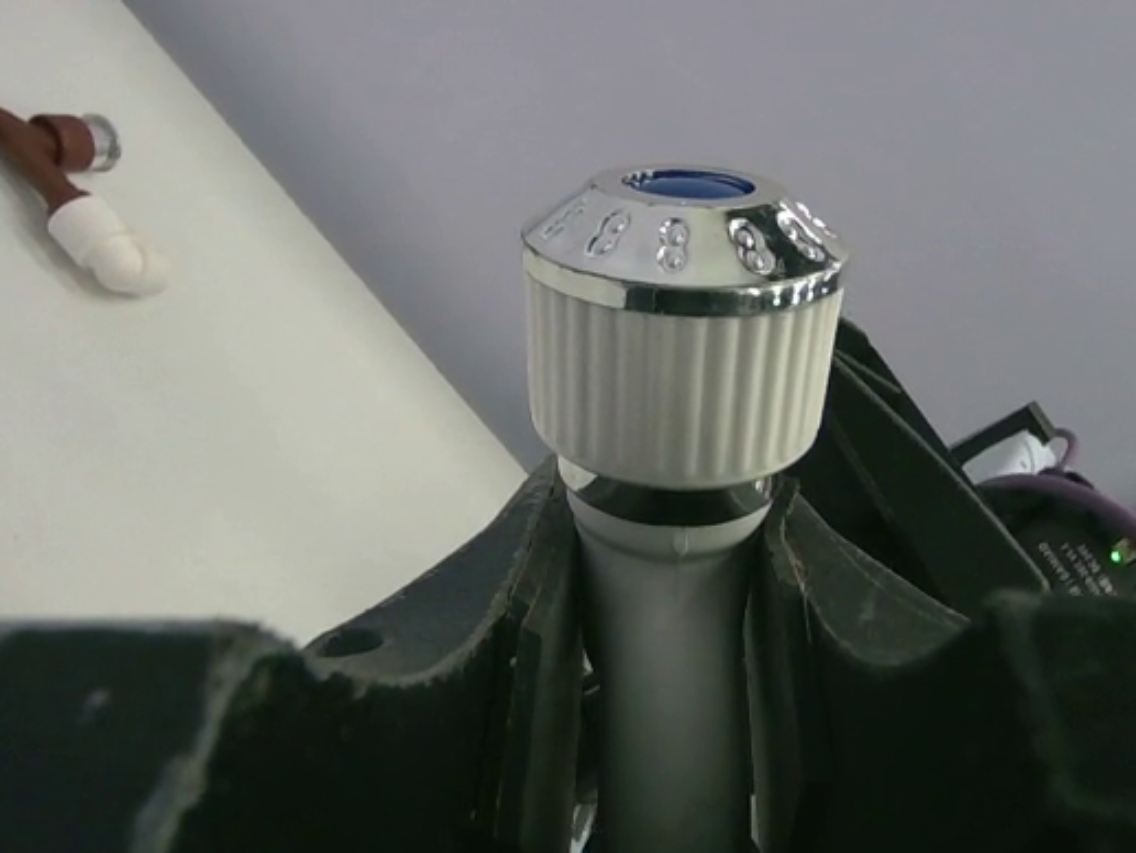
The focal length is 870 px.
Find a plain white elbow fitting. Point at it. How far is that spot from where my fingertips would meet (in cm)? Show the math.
Where the fingertips would meet: at (663, 477), depth ~ 14.9 cm
Plain white elbow fitting: at (88, 229), depth ~ 51.2 cm
Ahead = object depth - fingertip depth = 51.2 - 14.9 = 36.3 cm
Right of the fingertips ~ -35.3 cm
Down from the fingertips ~ -10.4 cm
Total distance = sqrt(ahead**2 + right**2 + down**2) = sqrt(36.3**2 + (-35.3)**2 + (-10.4)**2) = 51.7 cm
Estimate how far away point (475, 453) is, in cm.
76.1
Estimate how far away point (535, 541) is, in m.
0.102
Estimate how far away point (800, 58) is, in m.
0.705
